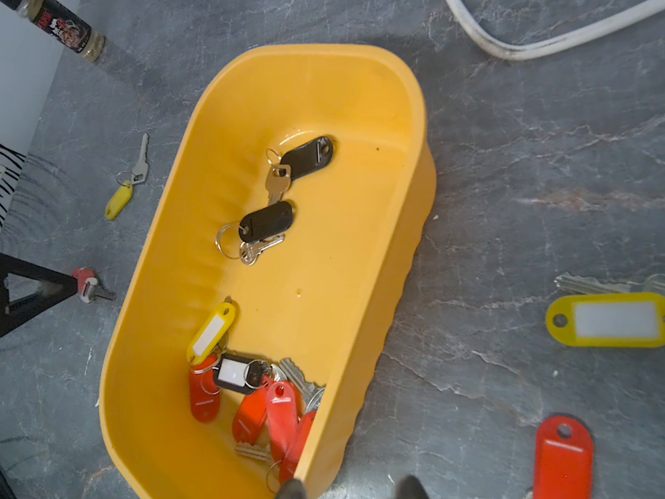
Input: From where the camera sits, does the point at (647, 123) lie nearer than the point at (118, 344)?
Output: Yes.
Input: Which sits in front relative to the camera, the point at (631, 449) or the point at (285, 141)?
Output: point at (631, 449)
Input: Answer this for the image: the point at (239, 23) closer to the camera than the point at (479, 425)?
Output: No.
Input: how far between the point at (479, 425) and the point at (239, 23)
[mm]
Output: 369
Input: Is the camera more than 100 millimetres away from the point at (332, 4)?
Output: Yes.
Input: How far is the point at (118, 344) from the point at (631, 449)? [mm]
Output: 278
